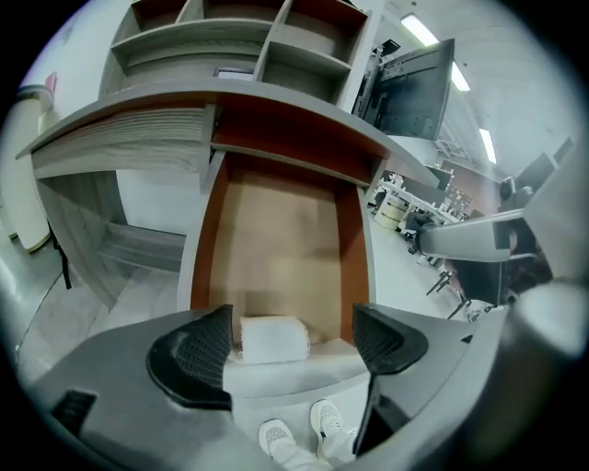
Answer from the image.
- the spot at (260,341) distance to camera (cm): 11.0
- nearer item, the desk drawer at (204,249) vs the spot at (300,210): desk drawer at (204,249)
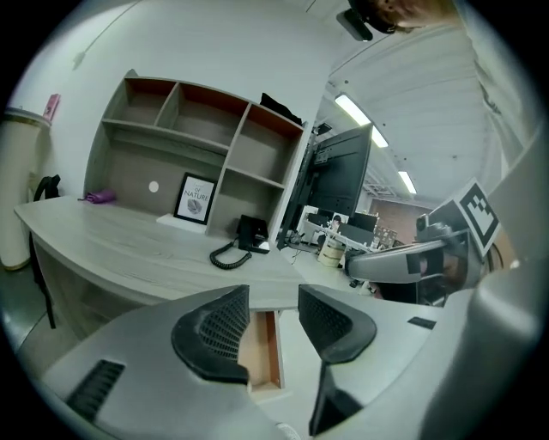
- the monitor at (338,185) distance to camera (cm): 84.2
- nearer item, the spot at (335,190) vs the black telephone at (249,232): black telephone at (249,232)
